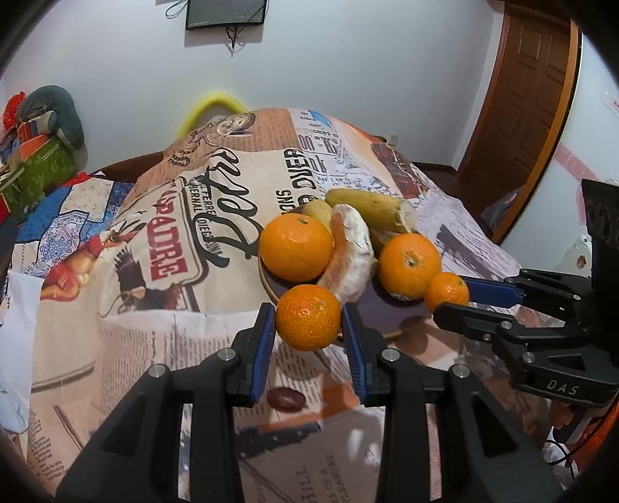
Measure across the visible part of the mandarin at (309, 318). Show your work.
Actual span ≈ 3.5 cm
Edges: (309, 284), (309, 351)
Span in the image = 351 - 284 = 67 px
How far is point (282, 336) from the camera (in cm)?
11.6
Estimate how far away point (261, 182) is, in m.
0.363
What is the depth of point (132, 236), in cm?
21.8
